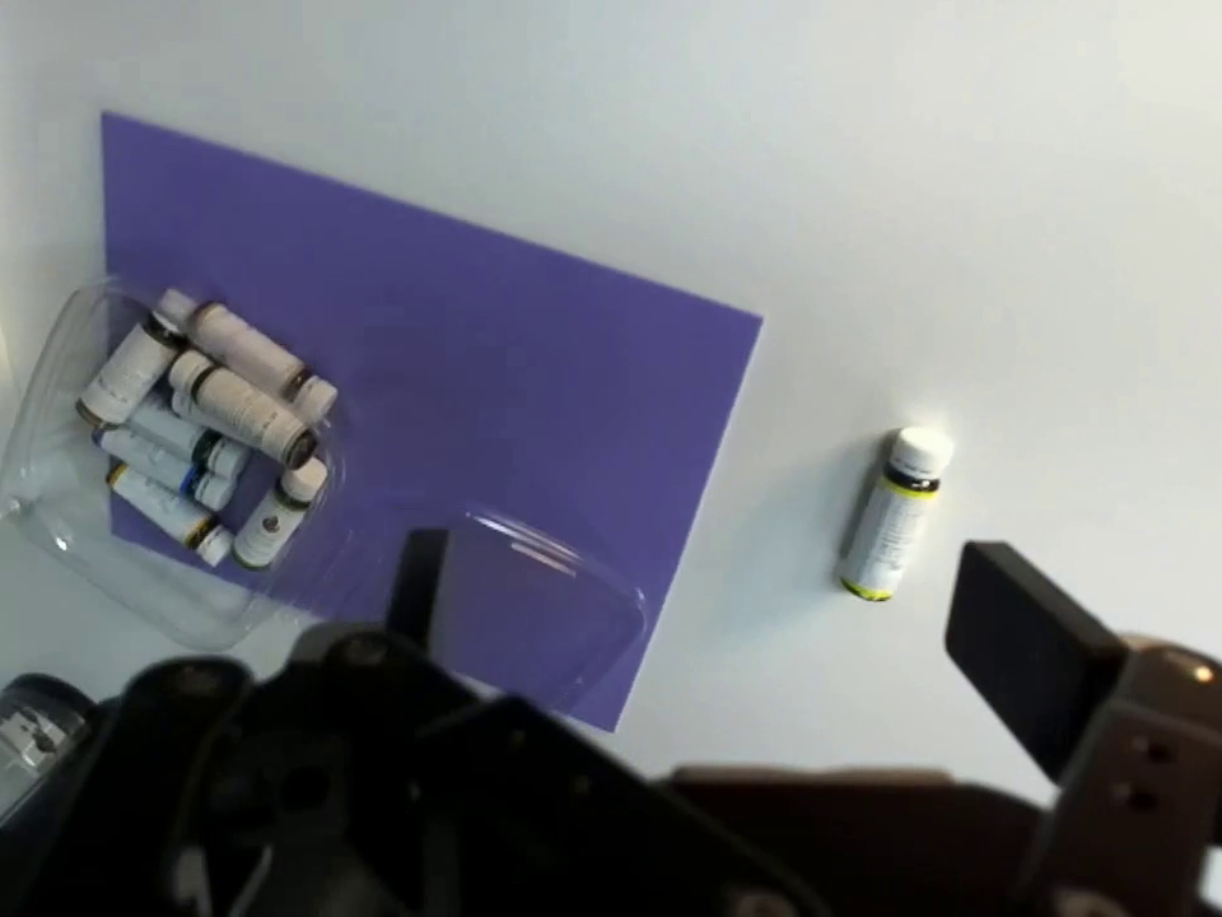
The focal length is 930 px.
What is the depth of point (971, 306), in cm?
37.6
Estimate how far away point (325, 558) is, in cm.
53.7
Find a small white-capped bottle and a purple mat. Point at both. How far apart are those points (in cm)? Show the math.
Small white-capped bottle: at (887, 529), depth ~ 40.2 cm
Purple mat: at (488, 330), depth ~ 44.2 cm
Offset in the image plane ~ 19.6 cm
Depth offset = 44.2 - 40.2 = 4.0 cm
Straight-line distance = sqrt(offset in the image plane**2 + depth offset**2) = sqrt(19.6**2 + 4.0**2) = 20.0 cm
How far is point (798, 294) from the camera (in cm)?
39.3
